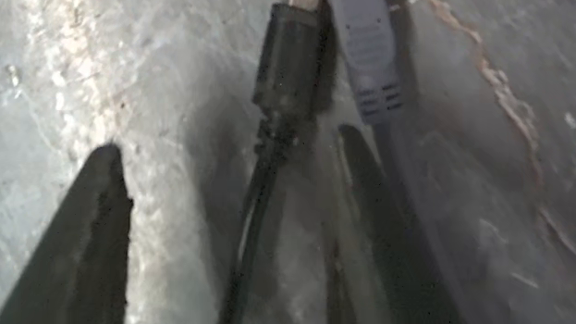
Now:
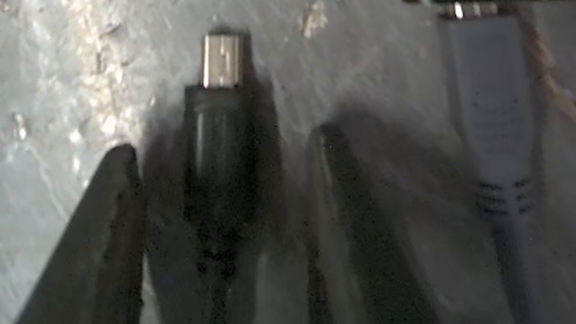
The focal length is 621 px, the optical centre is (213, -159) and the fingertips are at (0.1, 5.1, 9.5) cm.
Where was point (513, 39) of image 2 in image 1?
out of view
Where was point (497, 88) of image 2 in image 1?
[363, 12]
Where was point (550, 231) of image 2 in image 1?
[437, 118]
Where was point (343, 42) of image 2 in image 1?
out of view
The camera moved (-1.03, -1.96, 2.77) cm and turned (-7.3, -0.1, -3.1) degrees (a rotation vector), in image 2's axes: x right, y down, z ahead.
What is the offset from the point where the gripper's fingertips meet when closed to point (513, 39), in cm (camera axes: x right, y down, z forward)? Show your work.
In image 1: out of view, so can't triangulate
Estimated depth ≈ 8.7 cm
Right of the camera ≈ 4.2 cm
Down from the camera ≈ 2.6 cm
Offset = (right, down, depth) - fingertips = (4.2, 2.6, 8.7) - (0.1, 5.1, 9.5) = (4.1, -2.5, -0.8) cm
If I closed now, would that point be between the fingertips? no
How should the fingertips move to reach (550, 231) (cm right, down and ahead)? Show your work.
In image 1: (437, 118)
Lens distortion: small
Corrected for the turn = (437, 118) rotated by (7.3, 0.1, 3.1) degrees = (415, 39)
Shift in y = 39 - 231 = -192 px
Pixels from centre = 39 - (-159) = 198 px
Depth = (focal length · move down - pixels from centre · move ahead) / shift = (621 · (-1.96) - 198 · 2.77) / (-192) = (-1217.16 - 548.46) / (-192) = -1765.62 / (-192) = 9.2 cm
Right of the camera ≈ 5.0 cm
Down from the camera ≈ 5.4 cm
Offset = (right, down, depth) - fingertips = (5.0, 5.4, 9.2) - (0.1, 5.1, 9.5) = (4.9, 0.3, -0.3) cm
If I closed now, would that point be between the fingertips? maybe
